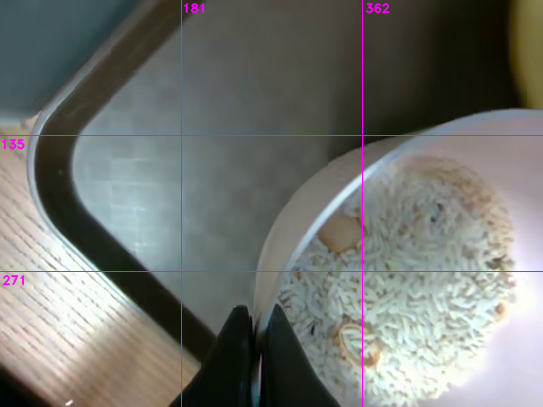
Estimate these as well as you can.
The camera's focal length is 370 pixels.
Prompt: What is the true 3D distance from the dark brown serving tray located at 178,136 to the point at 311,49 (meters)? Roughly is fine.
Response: 0.08 metres or so.

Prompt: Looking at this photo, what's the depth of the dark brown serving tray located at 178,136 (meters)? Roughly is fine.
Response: I'd estimate 0.19 metres.

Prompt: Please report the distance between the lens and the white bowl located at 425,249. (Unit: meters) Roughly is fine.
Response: Looks like 0.14 metres.

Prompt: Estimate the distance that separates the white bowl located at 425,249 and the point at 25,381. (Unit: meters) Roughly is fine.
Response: Close to 0.24 metres.

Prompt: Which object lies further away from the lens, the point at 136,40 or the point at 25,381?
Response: It's the point at 25,381.

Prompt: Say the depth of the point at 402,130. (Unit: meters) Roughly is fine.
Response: About 0.19 metres from the camera.

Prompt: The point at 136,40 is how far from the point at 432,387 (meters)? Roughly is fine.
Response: ~0.20 metres

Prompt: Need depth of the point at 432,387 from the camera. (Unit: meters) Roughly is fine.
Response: Roughly 0.14 metres from the viewpoint.

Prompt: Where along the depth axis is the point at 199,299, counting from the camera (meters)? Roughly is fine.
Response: It's roughly 0.21 metres from the lens.

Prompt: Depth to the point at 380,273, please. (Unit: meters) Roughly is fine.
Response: Approximately 0.14 metres.

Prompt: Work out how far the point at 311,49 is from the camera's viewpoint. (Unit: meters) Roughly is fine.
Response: The camera is 0.18 metres from the point at 311,49.

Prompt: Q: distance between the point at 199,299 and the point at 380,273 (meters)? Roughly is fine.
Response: Approximately 0.11 metres.

